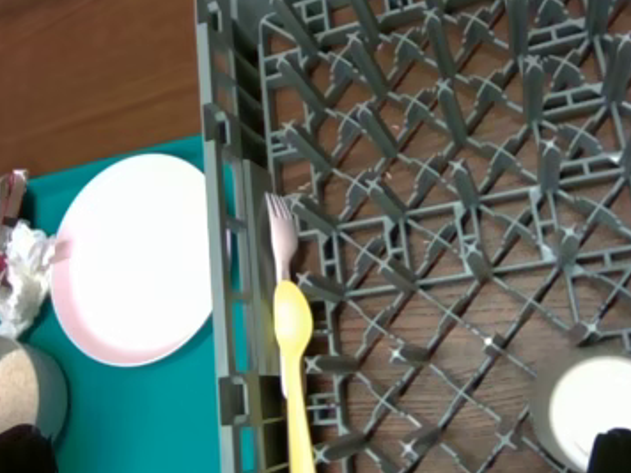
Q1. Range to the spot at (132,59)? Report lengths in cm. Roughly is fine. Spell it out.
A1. fifty-eight centimetres

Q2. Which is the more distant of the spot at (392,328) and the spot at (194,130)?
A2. the spot at (194,130)

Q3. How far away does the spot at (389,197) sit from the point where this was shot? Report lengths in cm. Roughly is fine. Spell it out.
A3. forty-one centimetres

